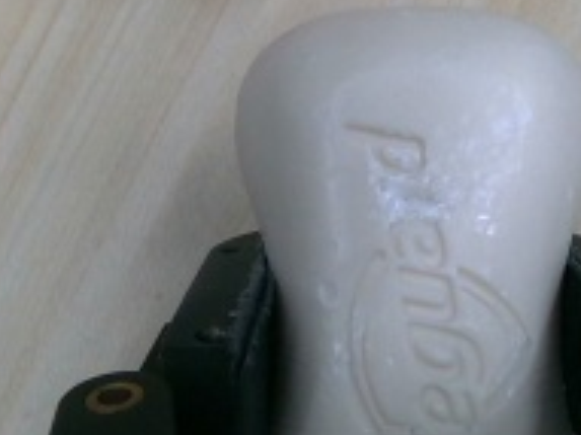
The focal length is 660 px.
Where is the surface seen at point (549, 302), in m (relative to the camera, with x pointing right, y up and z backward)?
(0.031, -0.010, -0.075)

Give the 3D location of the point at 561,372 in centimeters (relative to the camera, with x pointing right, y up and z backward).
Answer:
(3.4, -1.9, -7.9)

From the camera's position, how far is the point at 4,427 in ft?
0.44

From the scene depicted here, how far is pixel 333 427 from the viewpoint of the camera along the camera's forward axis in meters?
0.07

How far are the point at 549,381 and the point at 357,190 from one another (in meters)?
0.03

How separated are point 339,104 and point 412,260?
0.02 meters

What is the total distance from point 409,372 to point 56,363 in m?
0.09

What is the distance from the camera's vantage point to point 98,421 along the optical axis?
0.210 ft

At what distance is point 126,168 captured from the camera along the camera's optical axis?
0.14 metres

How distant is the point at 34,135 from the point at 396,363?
10.4 centimetres

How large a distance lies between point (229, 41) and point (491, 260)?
0.09m

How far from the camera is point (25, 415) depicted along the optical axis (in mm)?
135

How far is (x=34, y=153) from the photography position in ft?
0.47

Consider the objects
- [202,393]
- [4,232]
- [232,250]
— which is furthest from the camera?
[4,232]

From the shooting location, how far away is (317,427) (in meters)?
0.07

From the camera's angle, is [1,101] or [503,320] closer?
[503,320]

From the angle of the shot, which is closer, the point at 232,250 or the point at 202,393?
the point at 202,393

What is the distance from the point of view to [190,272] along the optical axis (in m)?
0.14

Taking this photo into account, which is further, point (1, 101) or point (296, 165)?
point (1, 101)

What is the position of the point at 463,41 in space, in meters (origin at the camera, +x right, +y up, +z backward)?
(0.021, 0.021, -0.077)

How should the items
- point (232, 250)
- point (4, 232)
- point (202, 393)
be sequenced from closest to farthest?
point (202, 393) → point (232, 250) → point (4, 232)

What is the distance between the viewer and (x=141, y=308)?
0.446 feet

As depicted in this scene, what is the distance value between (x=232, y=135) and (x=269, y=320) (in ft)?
0.22
